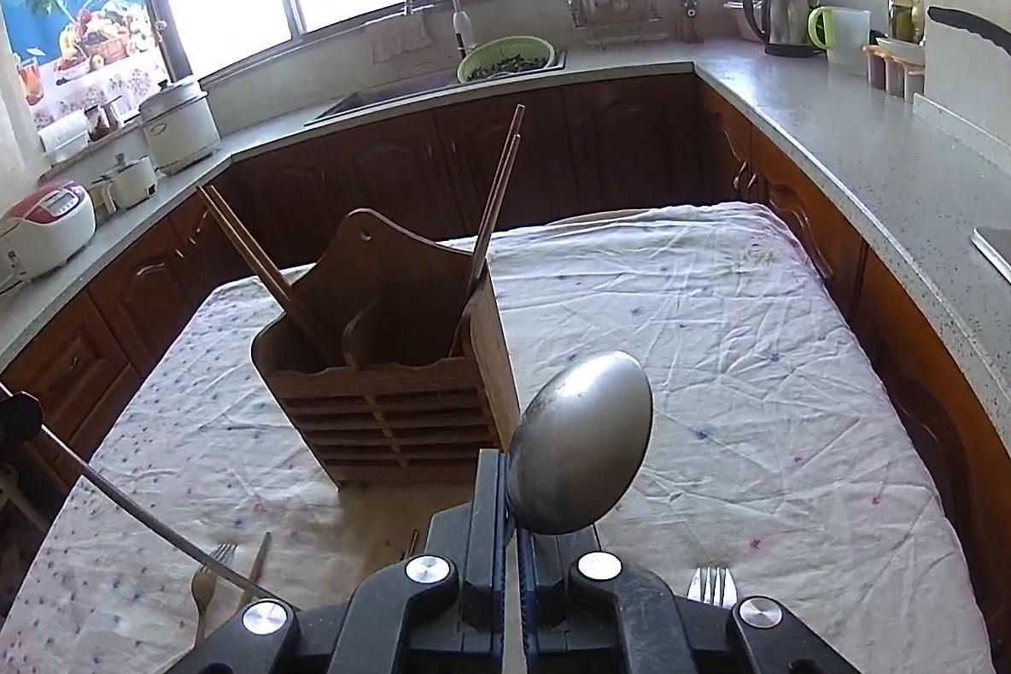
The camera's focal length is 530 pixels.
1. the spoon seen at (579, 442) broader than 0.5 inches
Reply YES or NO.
YES.
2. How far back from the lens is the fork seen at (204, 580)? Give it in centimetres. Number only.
31.0
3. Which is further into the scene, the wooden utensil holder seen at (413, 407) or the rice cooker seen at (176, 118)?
rice cooker
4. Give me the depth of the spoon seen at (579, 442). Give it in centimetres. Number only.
8.7
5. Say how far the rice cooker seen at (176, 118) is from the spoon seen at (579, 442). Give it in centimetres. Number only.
195.4
